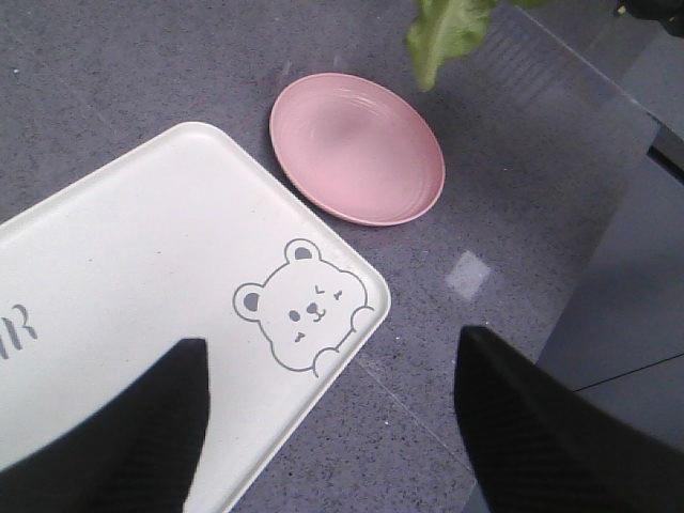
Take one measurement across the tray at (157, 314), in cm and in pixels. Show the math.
Physical size: about 27.5 cm
Edges: (61, 434), (270, 175)
Size in the image = sqrt((270 - 61)^2 + (434 - 175)^2) = 333 px
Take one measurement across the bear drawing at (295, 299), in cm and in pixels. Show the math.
Physical size: about 8.9 cm
Edges: (268, 276), (344, 342)
Size in the image = sqrt((344 - 268)^2 + (342 - 276)^2) = 101 px
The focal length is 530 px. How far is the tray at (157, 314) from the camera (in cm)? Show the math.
Depth = focal length * physical size / size in the image = 530 * 27.5 / 333 = 43.8 cm
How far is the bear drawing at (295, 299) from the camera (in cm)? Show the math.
Depth = focal length * physical size / size in the image = 530 * 8.9 / 101 = 46.7 cm
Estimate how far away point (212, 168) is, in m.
0.51
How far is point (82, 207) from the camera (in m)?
0.45
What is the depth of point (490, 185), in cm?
64.1
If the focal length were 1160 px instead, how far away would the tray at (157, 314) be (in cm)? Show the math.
Depth = focal length * physical size / size in the image = 1160 * 27.5 / 333 = 95.8 cm
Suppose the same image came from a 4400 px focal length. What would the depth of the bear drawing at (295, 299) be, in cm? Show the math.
Depth = focal length * physical size / size in the image = 4400 * 8.9 / 101 = 387.7 cm
